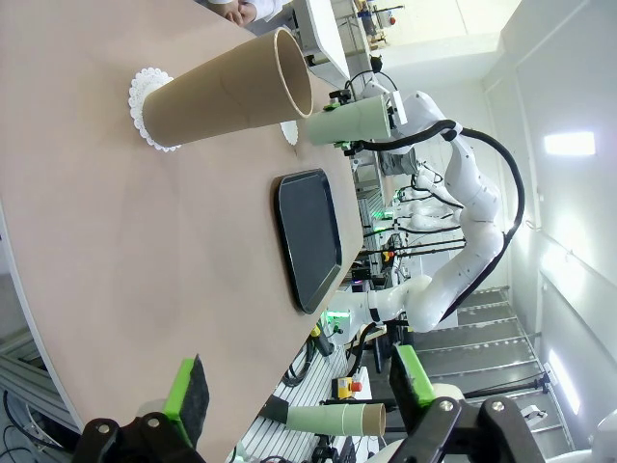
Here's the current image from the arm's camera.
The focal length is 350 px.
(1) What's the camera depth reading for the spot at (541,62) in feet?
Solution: roughly 8.8ft
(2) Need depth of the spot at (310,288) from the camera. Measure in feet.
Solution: roughly 2.3ft
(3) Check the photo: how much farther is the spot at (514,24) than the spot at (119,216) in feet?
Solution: roughly 8.9ft
